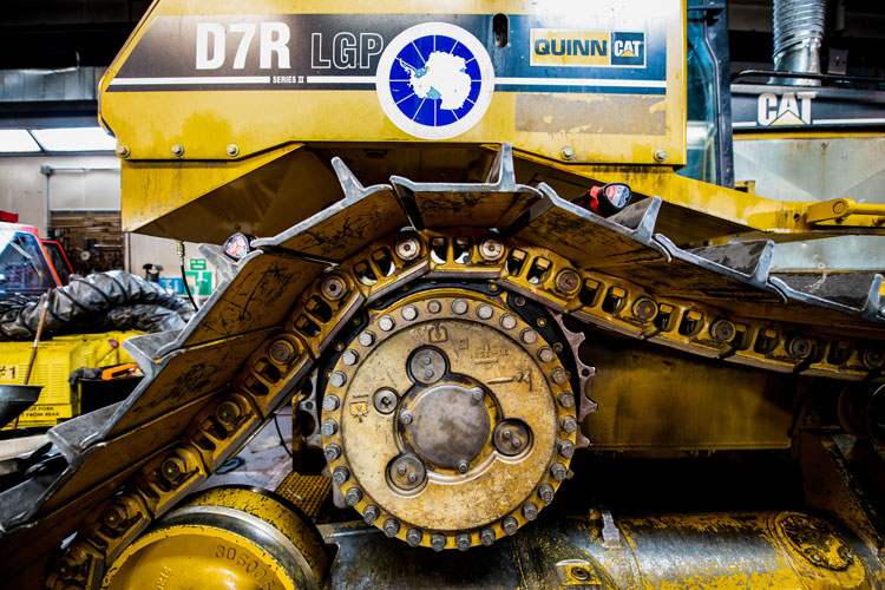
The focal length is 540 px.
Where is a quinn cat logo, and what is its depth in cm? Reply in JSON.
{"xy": [587, 48], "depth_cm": 161.8}
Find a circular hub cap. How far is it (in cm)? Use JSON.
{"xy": [450, 417], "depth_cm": 131.8}
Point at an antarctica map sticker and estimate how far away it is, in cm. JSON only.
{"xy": [434, 80], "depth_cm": 159.5}
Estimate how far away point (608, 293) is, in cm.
145.0
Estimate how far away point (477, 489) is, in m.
1.33
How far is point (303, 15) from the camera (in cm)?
162.2
